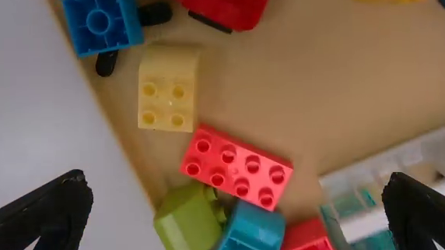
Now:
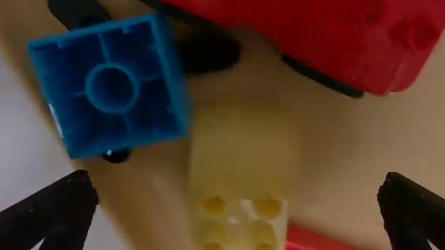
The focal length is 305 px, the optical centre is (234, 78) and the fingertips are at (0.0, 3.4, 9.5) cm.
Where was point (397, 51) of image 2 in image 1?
[244, 8]
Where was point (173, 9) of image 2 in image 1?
out of view
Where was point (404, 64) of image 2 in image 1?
[249, 14]
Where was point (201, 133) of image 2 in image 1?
[147, 54]
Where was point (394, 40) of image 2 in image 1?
[242, 2]
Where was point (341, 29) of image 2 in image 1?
out of view
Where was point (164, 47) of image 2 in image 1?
[123, 1]
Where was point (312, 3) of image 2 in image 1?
out of view
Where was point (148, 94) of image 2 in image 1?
[116, 26]
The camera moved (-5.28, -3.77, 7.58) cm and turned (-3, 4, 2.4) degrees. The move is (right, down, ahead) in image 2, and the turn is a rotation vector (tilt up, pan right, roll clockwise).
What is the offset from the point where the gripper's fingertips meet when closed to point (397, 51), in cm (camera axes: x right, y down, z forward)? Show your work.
In image 1: (244, 8)
Lens distortion: small
Without the rotation = (244, 8) rotated by (3, -4, -2.4) degrees = (219, -9)
Shift in x = 219 − 397 = -178 px
Pixels from centre = 219 − 234 = -15 px
Depth = (focal length × move right − pixels from centre × move ahead) / shift = (305 × (-5.28) − (-15) × 7.58) / (-178) = (-1610.4 − (-113.7)) / (-178) = -1496.7 / (-178) = 8.4 cm
Right of the camera = (x − centre x) × depth / focal length = (397 − 234) × 8.4 / 305 = 4.5 cm
Down from the camera = (y − centre y) × depth / focal length = (51 − 78) × 8.4 / 305 = -0.7 cm
Offset = (right, down, depth) − fingertips = (4.5, -0.7, 8.4) − (0.0, 3.4, 9.5) = (4.5, -4.1, -1.1) cm
Would the fingertips close on that exact spot? no
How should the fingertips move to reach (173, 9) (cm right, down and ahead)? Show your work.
In image 1: out of view, so can't triangulate
Depth by eye ≈ 7.7 cm
Right of the camera = (x − centre x) × depth / focal length = (173 − 234) × 7.7 / 305 = -1.5 cm
Down from the camera = (y − centre y) × depth / focal length = (9 − 78) × 7.7 / 305 = -1.7 cm
Offset = (right, down, depth) − fingertips = (-1.5, -1.7, 7.7) − (0.0, 3.4, 9.5) = (-1.5, -5.1, -1.8) cm
Would the fingertips close on that exact spot? no
